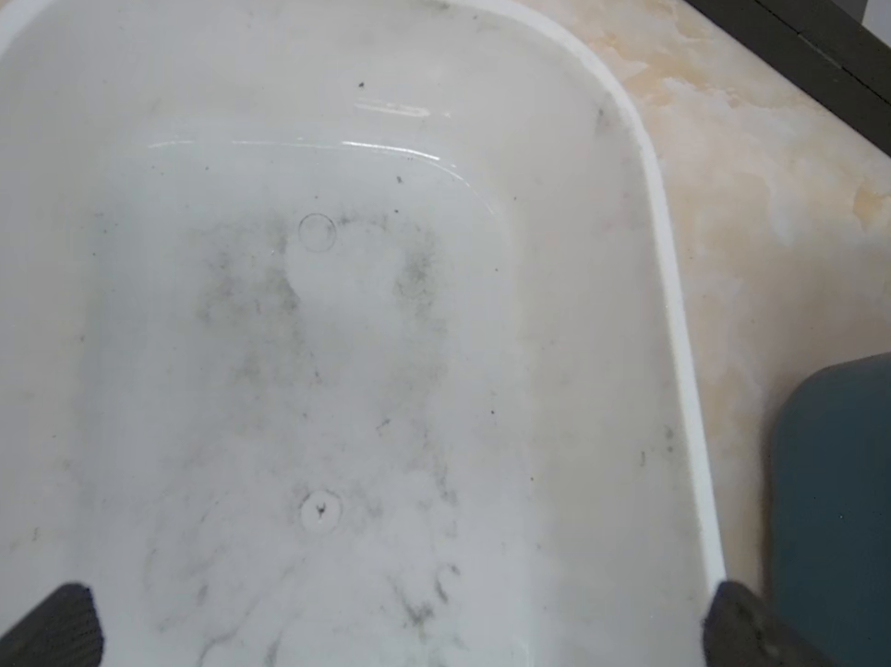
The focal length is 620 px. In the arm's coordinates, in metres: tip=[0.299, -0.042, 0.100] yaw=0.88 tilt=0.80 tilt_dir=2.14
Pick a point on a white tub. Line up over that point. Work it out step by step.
White tub: pixel (293, 353)
Spot straight below the gripper: (311, 548)
Error right in the picture ≈ -0.007 m
Error up in the picture ≈ 0.053 m
Picture right, in the arm's axes = (cos(yaw), sin(yaw)) = (cos(0.88), sin(0.88)) = (0.637, 0.771)
Picture up, in the arm's axes = (-sin(yaw), cos(yaw)) = (-0.771, 0.637)
Move = error right * picture right + error up * picture up = -0.007 * (0.637, 0.771) + 0.053 * (-0.771, 0.637) = (-0.045, 0.028) m
Goal = tip + move = (0.299, -0.042) + (-0.045, 0.028) = (0.254, -0.014) m
Length of the move = sqrt((-0.045)^2 + 0.028^2) = 0.053 m
Already lined up (within 0.02 m)? 0.053 >= 0.02, so no
